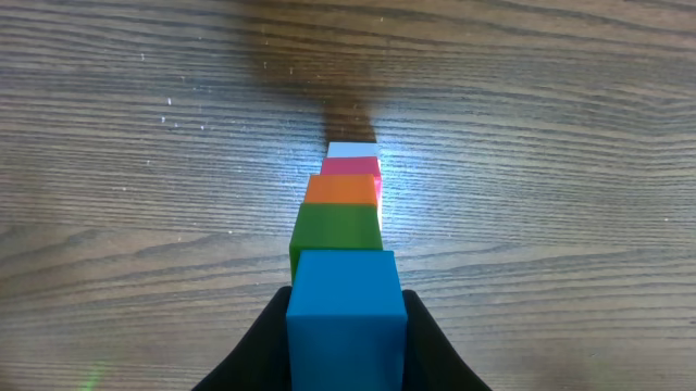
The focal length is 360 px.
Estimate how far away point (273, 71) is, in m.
0.178
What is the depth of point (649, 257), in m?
0.227
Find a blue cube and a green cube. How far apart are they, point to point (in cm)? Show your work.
Blue cube: at (346, 310), depth ≈ 7.5 cm
Green cube: at (334, 227), depth ≈ 10.4 cm
Difference across the image ≈ 1.6 cm
Depth difference = 10.4 - 7.5 = 2.9 cm
Total distance = √(difference across the image² + depth difference²) = √(1.6² + 2.9²) = 3.3 cm
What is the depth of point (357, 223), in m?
0.105
